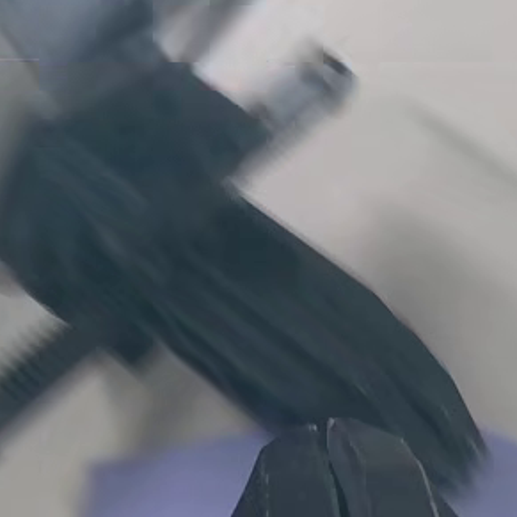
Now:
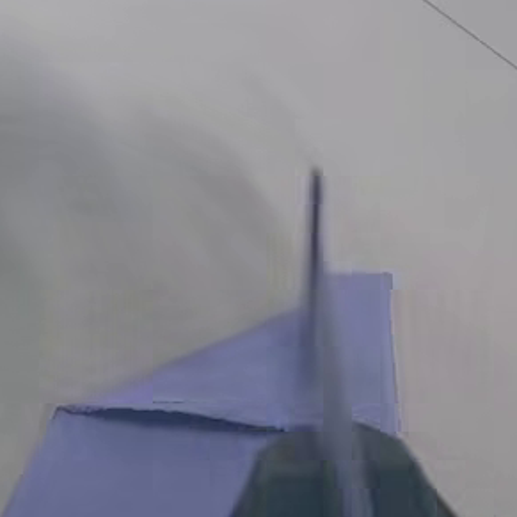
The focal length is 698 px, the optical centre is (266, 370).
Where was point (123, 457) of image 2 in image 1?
out of view
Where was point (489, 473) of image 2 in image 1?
out of view
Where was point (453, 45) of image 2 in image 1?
out of view
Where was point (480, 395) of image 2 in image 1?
out of view
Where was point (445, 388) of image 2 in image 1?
out of view
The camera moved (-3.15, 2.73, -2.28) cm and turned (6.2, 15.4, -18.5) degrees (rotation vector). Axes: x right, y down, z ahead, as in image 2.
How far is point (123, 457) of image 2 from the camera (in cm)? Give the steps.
Same point in image 1: out of view, so can't triangulate
Depth ≈ 13.7 cm
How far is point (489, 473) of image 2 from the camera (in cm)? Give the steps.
Same point in image 1: out of view, so can't triangulate
Depth ≈ 14.8 cm
